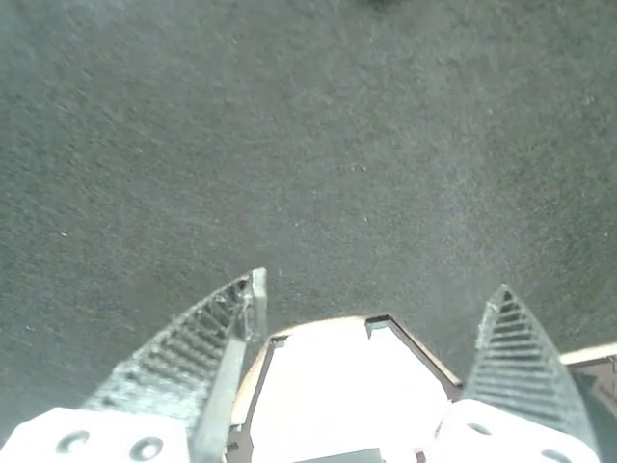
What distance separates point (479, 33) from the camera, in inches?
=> 8.1 inches.
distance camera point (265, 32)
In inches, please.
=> 8.2 inches.
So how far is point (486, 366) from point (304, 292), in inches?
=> 5.8 inches.
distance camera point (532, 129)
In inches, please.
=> 8.4 inches.
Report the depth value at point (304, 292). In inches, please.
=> 9.3 inches.
